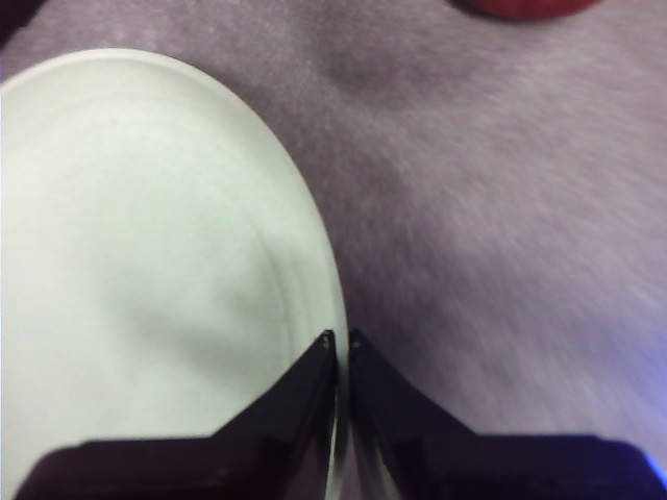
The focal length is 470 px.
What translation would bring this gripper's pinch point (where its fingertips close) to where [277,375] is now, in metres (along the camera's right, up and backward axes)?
(-0.022, -0.011, -0.031)

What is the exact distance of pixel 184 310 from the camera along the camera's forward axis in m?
0.167

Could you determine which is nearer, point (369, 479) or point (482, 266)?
point (369, 479)

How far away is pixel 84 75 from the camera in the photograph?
0.161 m

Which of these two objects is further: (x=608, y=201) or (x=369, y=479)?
(x=608, y=201)

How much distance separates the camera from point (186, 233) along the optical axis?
16.7 cm

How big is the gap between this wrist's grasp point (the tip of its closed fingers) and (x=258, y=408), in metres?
0.039

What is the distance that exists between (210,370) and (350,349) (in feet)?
0.226

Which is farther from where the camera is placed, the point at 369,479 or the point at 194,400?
the point at 194,400

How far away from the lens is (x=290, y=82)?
188 mm

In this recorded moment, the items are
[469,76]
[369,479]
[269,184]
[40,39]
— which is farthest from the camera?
[40,39]

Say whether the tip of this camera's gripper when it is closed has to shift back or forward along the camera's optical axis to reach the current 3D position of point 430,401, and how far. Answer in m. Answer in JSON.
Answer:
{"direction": "back", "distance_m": 0.032}

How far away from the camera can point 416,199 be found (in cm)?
17.1

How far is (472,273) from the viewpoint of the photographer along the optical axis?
16.4 cm

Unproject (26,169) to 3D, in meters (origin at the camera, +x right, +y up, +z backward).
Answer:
(-0.118, 0.031, -0.178)

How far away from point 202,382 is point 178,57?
13.5 centimetres

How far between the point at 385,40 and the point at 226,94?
0.229ft

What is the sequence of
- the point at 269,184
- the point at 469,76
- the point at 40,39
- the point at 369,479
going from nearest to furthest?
the point at 369,479
the point at 269,184
the point at 469,76
the point at 40,39

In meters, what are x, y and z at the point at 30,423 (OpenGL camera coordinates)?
(-0.117, -0.065, -0.178)

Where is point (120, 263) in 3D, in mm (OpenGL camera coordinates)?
(-81, -5, -174)

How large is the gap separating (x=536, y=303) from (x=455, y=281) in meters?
0.027

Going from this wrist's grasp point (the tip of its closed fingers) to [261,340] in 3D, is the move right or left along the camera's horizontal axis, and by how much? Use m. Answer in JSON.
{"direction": "left", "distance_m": 0.028}

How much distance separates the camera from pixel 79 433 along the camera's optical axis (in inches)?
6.85

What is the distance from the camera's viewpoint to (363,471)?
101 mm

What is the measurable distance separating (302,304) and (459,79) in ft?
0.326

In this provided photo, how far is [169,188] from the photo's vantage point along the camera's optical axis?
0.168 metres

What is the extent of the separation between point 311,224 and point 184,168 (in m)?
0.053
